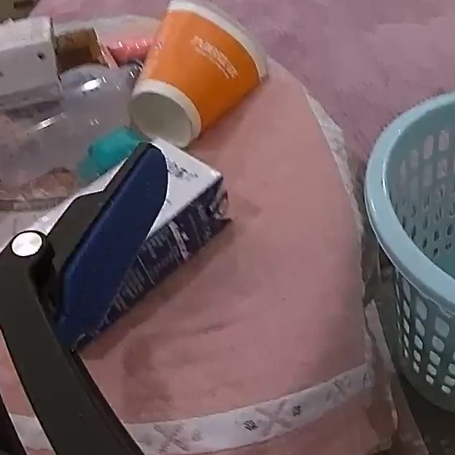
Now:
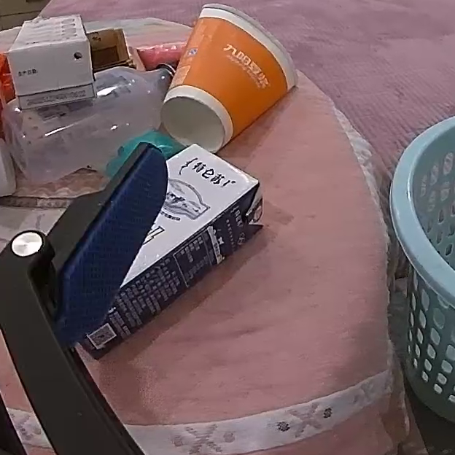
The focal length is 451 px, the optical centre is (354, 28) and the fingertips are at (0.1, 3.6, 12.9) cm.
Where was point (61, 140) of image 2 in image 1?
[35, 142]
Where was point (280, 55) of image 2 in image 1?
[250, 45]
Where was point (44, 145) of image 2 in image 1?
[19, 148]
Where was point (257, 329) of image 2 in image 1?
[225, 325]
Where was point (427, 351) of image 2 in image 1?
[414, 341]
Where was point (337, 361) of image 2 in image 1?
[308, 356]
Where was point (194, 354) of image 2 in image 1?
[162, 352]
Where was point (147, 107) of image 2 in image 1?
[117, 104]
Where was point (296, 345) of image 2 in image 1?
[265, 341]
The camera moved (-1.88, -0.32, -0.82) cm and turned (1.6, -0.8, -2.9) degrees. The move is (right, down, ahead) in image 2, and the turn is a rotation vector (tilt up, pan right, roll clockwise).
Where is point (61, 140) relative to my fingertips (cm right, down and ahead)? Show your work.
Same point in image 1: (35, 142)
Lens distortion: too large to triangulate
Depth ≈ 23.0 cm
Right of the camera ≈ -18.2 cm
Down from the camera ≈ 6.9 cm
Offset = (right, down, depth) − fingertips = (-18.2, 6.9, 23.0) − (0.1, 3.6, 12.9) = (-18.3, 3.3, 10.1) cm
Between the fingers? no
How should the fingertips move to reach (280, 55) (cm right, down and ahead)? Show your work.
Same point in image 1: (250, 45)
Lens distortion: small
Corrected for the turn = (250, 45) rotated by (-1.6, 0.8, 2.9) degrees = (255, 52)
Parallax in x = 255 − 280 = -25 px
Pixels from centre = 255 − 354 = -99 px
Depth = (focal length × move right − pixels from centre × move ahead) ÷ parallax = (451 × (-1.88) − (-99) × (-0.82)) ÷ (-25) = (-847.88 − 81.18) ÷ (-25) = -929.06 ÷ (-25) = 37.2 cm
Right of the camera = (x − centre x) × depth ÷ focal length = (280 − 354) × 37.2 ÷ 451 = -6.1 cm
Down from the camera = (y − centre y) × depth ÷ focal length = (55 − 28) × 37.2 ÷ 451 = 2.2 cm
Offset = (right, down, depth) − fingertips = (-6.1, 2.2, 37.2) − (0.1, 3.6, 12.9) = (-6.2, -1.4, 24.3) cm
Between the fingers? no
